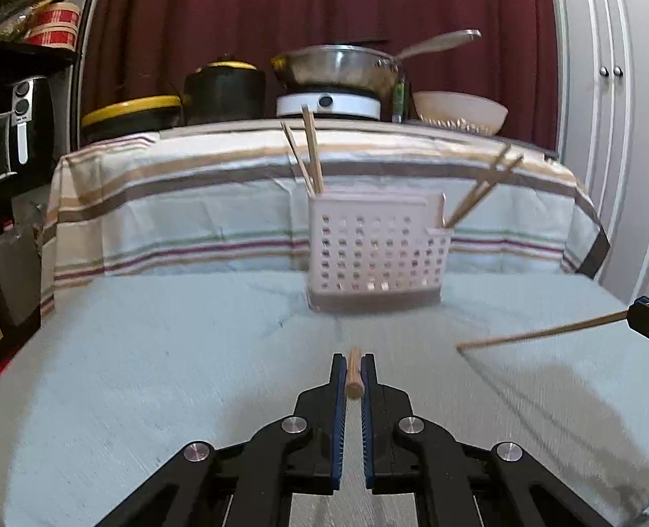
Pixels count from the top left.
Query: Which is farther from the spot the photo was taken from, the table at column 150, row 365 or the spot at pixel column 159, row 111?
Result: the spot at pixel column 159, row 111
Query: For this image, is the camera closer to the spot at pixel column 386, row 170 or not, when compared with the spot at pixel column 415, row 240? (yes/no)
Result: no
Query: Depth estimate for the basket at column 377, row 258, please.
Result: 37.8 cm
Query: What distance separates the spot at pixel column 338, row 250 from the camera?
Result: 37.2 cm
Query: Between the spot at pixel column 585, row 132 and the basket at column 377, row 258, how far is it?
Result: 106.4 cm
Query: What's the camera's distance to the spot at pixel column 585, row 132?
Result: 76.5 cm
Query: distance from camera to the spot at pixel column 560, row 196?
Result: 53.3 cm
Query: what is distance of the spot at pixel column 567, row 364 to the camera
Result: 27.2 cm
